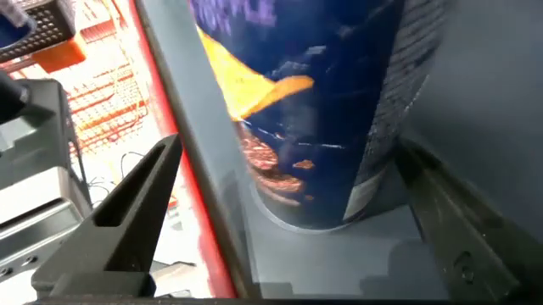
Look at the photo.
**How much distance lies between the spot at pixel <36, 123> and the spot at pixel <115, 206>, point to point?
(A) 27.9 cm
(B) 42.2 cm**
(B)

**How much distance lies between the spot at pixel <271, 241> and the spot at pixel <173, 161>, point to point?
(A) 1.5 cm
(B) 5.8 cm
(C) 2.9 cm**
(B)

**How much distance lies between the spot at pixel <501, 285> and the spot at pixel <206, 128>, point to point?
(A) 48.7 cm
(B) 14.9 cm
(C) 26.9 cm
(D) 8.2 cm**
(B)

